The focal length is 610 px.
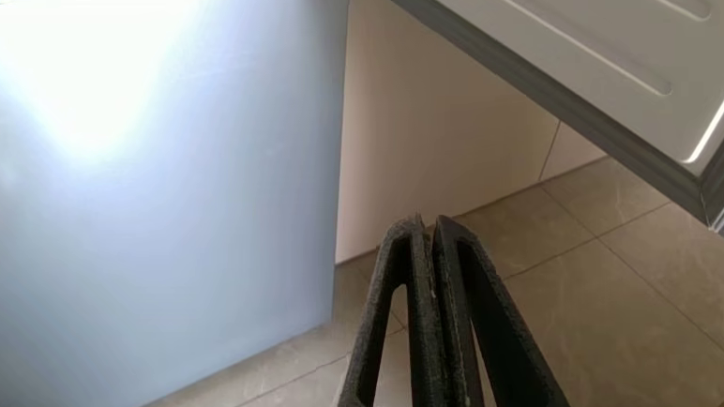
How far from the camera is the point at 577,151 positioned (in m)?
1.486

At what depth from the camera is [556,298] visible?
1379 mm

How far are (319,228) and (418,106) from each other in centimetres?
28.2

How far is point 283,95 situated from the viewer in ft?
2.724

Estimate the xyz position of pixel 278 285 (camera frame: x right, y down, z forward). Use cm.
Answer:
(-14.9, 14.5, 107.9)

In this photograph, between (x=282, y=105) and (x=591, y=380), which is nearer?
(x=282, y=105)

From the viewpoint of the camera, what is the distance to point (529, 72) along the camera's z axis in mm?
519

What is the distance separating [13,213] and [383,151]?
2.006ft

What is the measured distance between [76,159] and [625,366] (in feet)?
3.661

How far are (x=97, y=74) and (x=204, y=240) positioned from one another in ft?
1.020

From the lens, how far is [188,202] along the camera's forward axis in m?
0.857

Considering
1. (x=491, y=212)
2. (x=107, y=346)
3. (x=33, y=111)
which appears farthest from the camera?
(x=491, y=212)

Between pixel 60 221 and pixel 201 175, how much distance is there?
0.603 ft

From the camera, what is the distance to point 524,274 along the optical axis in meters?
1.424

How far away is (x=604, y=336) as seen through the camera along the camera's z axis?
1.314 meters

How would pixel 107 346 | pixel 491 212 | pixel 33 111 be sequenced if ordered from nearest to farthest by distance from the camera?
pixel 33 111 < pixel 107 346 < pixel 491 212

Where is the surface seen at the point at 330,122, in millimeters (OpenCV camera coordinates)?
(-46, -117, 901)

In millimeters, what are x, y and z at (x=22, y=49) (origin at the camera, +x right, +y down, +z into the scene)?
(-339, -153, 629)

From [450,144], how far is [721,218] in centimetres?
84.0

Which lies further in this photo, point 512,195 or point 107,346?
point 512,195

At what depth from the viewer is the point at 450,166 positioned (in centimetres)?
126.3

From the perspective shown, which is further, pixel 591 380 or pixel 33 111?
pixel 591 380

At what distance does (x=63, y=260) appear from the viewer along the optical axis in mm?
809
